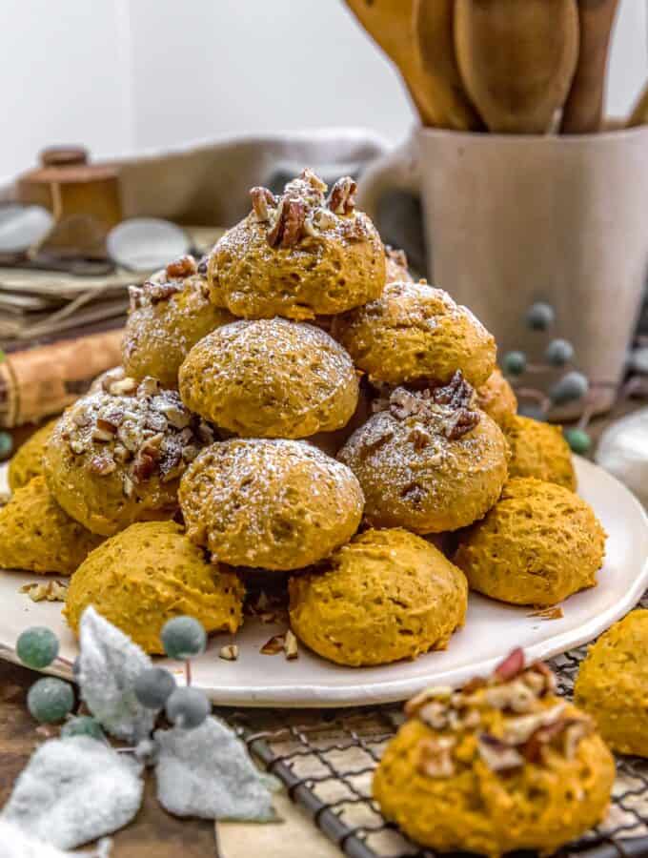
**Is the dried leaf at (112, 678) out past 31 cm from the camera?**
yes

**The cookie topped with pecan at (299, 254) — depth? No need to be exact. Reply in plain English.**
The camera is separated from the cookie topped with pecan at (299, 254) by 57 cm.

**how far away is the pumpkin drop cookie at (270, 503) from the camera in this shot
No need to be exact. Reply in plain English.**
From the viewpoint of this photo, the pumpkin drop cookie at (270, 503) is 54 cm away.

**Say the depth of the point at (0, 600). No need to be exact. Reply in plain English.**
The distance between the lens and the point at (0, 600) is 58 cm.

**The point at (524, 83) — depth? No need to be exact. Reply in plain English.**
The point at (524, 83) appears at a camera distance of 76 cm.

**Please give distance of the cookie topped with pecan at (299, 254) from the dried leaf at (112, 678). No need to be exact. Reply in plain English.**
The segment joining the cookie topped with pecan at (299, 254) and the dried leaf at (112, 678) has a length of 15 cm.

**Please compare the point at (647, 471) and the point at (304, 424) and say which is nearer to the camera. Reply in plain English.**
Of the point at (304, 424) and the point at (647, 471), the one nearer the lens is the point at (304, 424).

